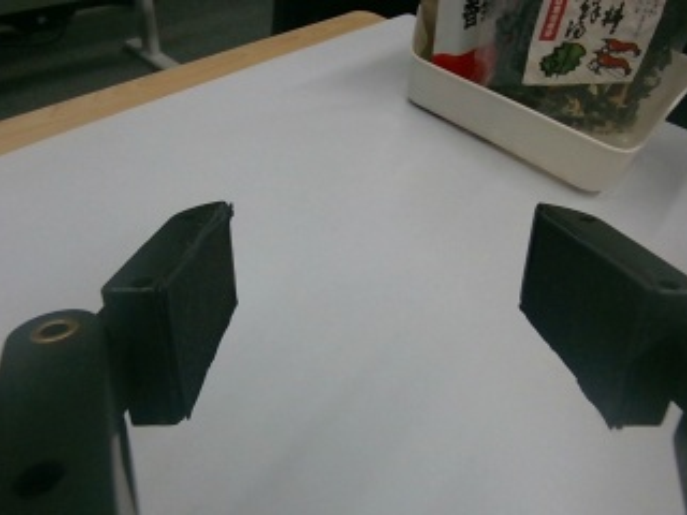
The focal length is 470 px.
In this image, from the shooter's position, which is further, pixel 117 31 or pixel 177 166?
pixel 117 31

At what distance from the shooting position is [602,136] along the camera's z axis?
0.420 metres

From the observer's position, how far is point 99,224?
306 millimetres

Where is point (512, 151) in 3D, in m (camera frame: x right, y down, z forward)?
(0.155, -0.098, 0.425)

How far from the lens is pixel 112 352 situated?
72mm

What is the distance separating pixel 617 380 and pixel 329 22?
661mm

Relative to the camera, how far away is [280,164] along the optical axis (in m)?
0.377

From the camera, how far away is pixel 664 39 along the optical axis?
1.185 ft

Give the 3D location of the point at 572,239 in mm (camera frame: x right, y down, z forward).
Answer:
(45, -4, 90)

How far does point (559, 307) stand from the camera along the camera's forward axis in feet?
0.311

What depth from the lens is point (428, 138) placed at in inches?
17.09

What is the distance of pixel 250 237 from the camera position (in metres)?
0.316

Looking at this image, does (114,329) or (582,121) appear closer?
(114,329)

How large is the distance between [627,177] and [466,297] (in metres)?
0.251

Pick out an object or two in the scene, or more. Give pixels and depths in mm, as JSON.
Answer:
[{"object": "tray", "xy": [548, 121], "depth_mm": 382}, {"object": "bag", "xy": [585, 43], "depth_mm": 369}]

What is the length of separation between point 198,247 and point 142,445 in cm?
17.1

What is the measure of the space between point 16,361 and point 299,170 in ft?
1.052

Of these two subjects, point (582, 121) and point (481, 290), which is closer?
point (481, 290)
